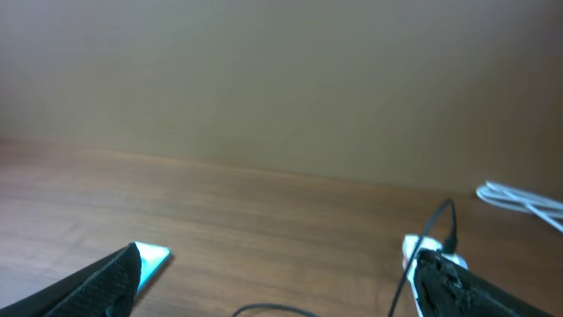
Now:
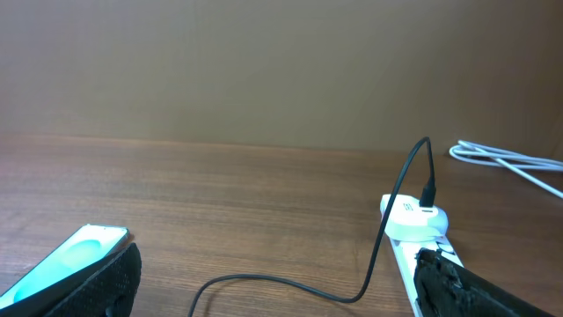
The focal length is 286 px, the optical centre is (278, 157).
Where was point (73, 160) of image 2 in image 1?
[120, 177]
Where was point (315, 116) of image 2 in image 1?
[343, 149]
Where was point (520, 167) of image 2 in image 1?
[549, 215]
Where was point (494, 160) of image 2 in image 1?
[523, 206]
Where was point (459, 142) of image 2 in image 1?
[487, 184]
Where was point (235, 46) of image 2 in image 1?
[272, 81]
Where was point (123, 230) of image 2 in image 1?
[166, 250]
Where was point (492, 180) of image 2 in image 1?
[519, 227]
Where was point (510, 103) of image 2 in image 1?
[542, 149]
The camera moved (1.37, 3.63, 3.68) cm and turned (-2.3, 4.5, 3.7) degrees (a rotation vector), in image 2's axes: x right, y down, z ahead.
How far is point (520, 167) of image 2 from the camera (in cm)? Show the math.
Match in image 1: (549, 215)
Lens distortion: small
Without the rotation = (549, 215) rotated by (2.3, -4.5, -3.7) degrees = (510, 184)
Parallax in y = 184 - 167 = 17 px
Pixels from centre = 184 - 157 = 27 px
Depth = (focal length * move down - pixels from centre * move ahead) / parallax = (286 * 3.63 - 27 * 3.68) / 17 = (1038.18 - 99.36) / 17 = 938.82 / 17 = 55.2 cm
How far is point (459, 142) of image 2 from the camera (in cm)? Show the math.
Match in image 1: (487, 184)
Lens distortion: small
Without the rotation = (487, 184) rotated by (2.3, -4.5, -3.7) degrees = (455, 159)
Parallax in y = 159 - 142 = 17 px
Pixels from centre = 159 - 157 = 2 px
Depth = (focal length * move down - pixels from centre * move ahead) / parallax = (286 * 3.63 - 2 * 3.68) / 17 = (1038.18 - 7.36) / 17 = 1030.82 / 17 = 60.6 cm
